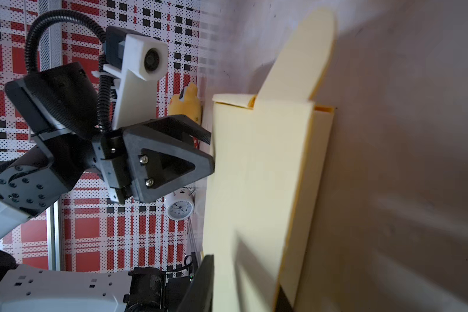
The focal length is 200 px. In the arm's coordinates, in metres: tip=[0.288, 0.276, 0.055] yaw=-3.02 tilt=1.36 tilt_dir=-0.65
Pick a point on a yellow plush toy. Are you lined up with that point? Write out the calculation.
Yellow plush toy: pixel (183, 103)
Where the gripper would land, going straight down: (230, 267)
Offset right in the image ≈ -0.327 m
Offset up in the image ≈ 0.258 m
Image right, in the arm's axes = (cos(yaw), sin(yaw)) = (cos(-3.02), sin(-3.02)) = (-0.993, -0.121)
Image up, in the arm's axes = (-sin(yaw), cos(yaw)) = (0.121, -0.993)
Move = offset right × image right + offset up × image up = -0.327 × (-0.993, -0.121) + 0.258 × (0.121, -0.993) = (0.356, -0.217) m
Target = tip + move = (0.288, 0.276) + (0.356, -0.217) = (0.644, 0.059) m
Distance to move = √(0.356² + (-0.217)²) = 0.417 m
Lined up (within 0.02 m)? 0.417 ≥ 0.02, so no
